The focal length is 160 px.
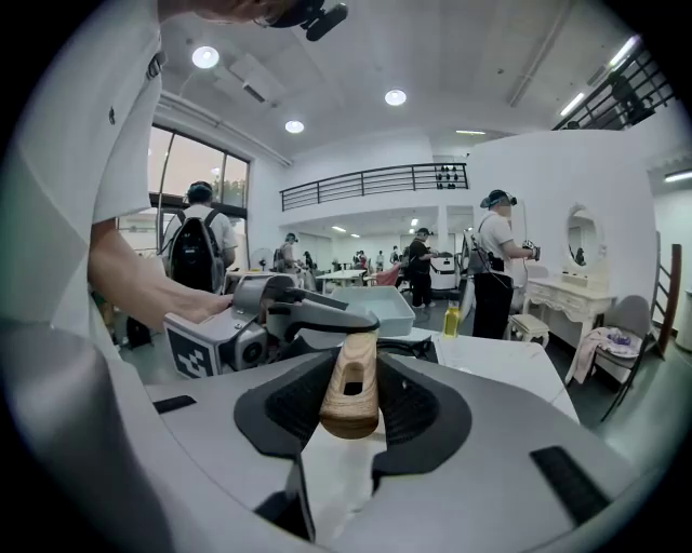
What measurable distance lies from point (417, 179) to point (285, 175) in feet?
15.06

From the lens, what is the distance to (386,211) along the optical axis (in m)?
4.44

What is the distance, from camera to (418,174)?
4.01 m

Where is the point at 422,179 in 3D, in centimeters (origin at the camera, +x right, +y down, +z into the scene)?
(198.7, -268.1, 400.5)

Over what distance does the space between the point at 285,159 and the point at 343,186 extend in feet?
8.46

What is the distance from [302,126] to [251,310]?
5.72 metres

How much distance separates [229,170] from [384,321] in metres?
6.13

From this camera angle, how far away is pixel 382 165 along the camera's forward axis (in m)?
4.24

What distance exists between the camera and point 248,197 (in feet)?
14.67

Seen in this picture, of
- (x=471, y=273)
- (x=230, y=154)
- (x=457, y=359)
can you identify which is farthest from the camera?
(x=230, y=154)

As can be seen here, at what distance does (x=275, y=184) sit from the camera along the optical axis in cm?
510.8

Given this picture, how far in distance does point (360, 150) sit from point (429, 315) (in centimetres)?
503.1

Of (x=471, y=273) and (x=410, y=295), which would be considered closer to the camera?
(x=471, y=273)

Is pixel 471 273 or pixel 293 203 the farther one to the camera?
pixel 293 203

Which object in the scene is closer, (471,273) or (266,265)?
(471,273)

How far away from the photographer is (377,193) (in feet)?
14.25

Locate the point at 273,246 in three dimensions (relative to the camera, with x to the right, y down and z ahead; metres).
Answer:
(-2.723, -0.987, 5.324)

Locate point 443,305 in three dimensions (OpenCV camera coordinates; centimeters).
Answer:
(191.1, 62.2, 309.5)

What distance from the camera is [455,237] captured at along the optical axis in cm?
667.7

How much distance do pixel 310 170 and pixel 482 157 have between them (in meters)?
4.99

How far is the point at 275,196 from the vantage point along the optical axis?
519.0cm

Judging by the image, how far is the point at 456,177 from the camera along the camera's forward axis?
374.1 cm

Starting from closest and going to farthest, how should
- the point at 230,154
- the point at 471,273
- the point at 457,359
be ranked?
the point at 457,359 < the point at 471,273 < the point at 230,154
